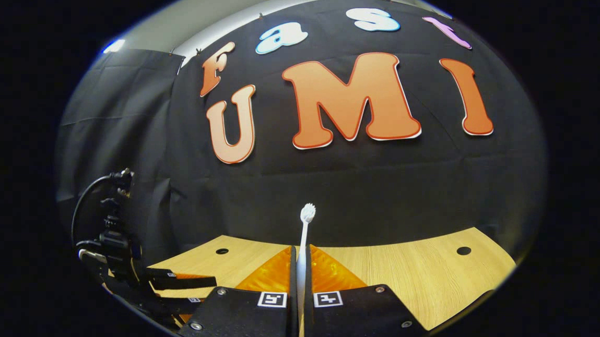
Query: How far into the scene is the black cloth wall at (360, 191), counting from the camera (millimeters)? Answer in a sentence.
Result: I'd say 423 mm.
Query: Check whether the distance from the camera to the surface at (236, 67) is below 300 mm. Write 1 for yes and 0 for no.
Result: 0
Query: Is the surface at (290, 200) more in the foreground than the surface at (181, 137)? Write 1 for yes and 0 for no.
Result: 1
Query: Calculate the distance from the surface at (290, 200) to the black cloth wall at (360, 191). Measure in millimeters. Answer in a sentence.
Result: I'd say 214 mm.
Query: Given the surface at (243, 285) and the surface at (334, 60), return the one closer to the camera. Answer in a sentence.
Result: That would be the surface at (243, 285).
